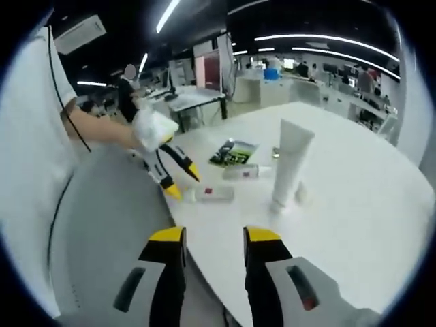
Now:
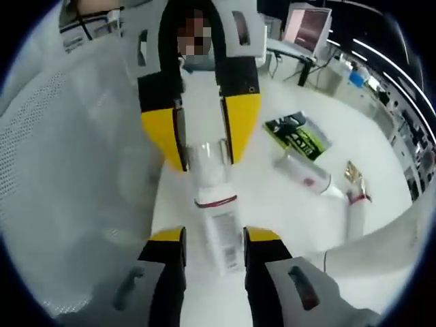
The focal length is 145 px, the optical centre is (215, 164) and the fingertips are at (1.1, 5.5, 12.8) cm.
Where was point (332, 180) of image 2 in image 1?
[260, 166]
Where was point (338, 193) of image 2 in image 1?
[269, 168]
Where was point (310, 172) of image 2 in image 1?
[245, 169]
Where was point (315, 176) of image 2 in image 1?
[249, 168]
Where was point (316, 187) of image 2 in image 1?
[252, 174]
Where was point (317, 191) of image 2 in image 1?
[254, 175]
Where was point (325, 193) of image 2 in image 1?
[260, 173]
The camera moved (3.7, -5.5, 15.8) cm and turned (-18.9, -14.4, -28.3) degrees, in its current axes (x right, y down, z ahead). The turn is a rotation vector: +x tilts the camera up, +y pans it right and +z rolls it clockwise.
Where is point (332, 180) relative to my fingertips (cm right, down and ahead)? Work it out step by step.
Same point in image 1: (260, 166)
Lens distortion: too large to triangulate
Estimated depth ≈ 16.2 cm
Right of the camera ≈ 17.3 cm
Down from the camera ≈ 2.4 cm
From the fingertips = (right, down, depth) - fingertips = (17.3, 2.4, 16.2) - (1.1, 5.5, 12.8) = (16.2, -3.1, 3.4) cm
Would the fingertips close on that exact spot? no
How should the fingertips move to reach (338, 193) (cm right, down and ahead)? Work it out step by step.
Same point in image 1: (269, 168)
Lens distortion: too large to triangulate
Estimated depth ≈ 15.9 cm
Right of the camera ≈ 18.9 cm
Down from the camera ≈ 4.4 cm
From the fingertips = (right, down, depth) - fingertips = (18.9, 4.4, 15.9) - (1.1, 5.5, 12.8) = (17.8, -1.1, 3.1) cm
Would the fingertips close on that exact spot? no
